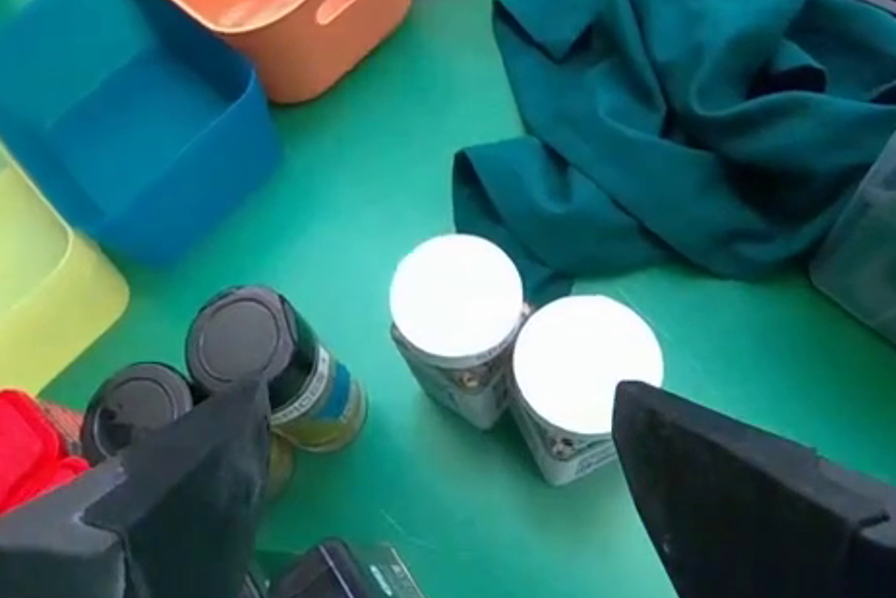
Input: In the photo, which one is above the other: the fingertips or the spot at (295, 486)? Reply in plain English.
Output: The fingertips appear above the spot at (295, 486) in the photo.
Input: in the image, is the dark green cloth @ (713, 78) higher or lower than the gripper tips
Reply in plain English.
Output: In the image, the dark green cloth @ (713, 78) appears higher than the gripper tips.
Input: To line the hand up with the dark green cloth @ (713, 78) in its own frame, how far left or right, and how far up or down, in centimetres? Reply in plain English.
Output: The gripper should go 13.6 cm to the right and 4.9 cm up.
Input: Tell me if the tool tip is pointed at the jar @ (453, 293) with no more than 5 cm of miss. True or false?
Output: true
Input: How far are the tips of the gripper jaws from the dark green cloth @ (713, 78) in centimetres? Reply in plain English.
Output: The dark green cloth is 24.6 cm away.
